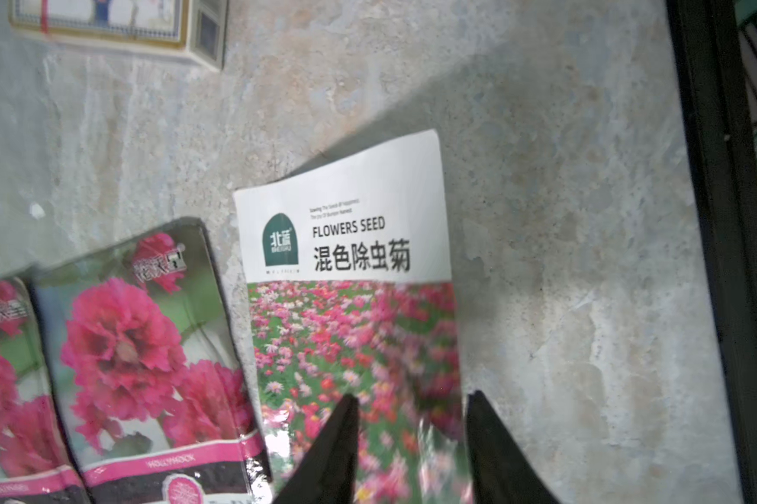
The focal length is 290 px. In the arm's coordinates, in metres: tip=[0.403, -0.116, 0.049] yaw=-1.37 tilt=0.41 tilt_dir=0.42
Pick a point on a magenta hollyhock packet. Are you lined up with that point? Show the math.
Magenta hollyhock packet: at (148, 382)
Going straight down, the gripper lands at: (415, 350)
Error right in the image ≈ -0.142 m
Error up in the image ≈ -0.024 m
Image right, in the arm's axes = (cos(yaw), sin(yaw)) = (cos(-1.37), sin(-1.37)) = (0.199, -0.980)
Image up, in the arm's axes = (-sin(yaw), cos(yaw)) = (0.980, 0.199)
Move = error right * image right + error up * image up = -0.142 * (0.199, -0.980) + (-0.024) * (0.980, 0.199) = (-0.052, 0.134) m
Goal = tip + move = (0.403, -0.116) + (-0.052, 0.134) = (0.351, 0.018) m
Length of the move = sqrt((-0.052)^2 + 0.134^2) = 0.144 m
Lined up (within 0.02 m)? 0.144 >= 0.02, so no
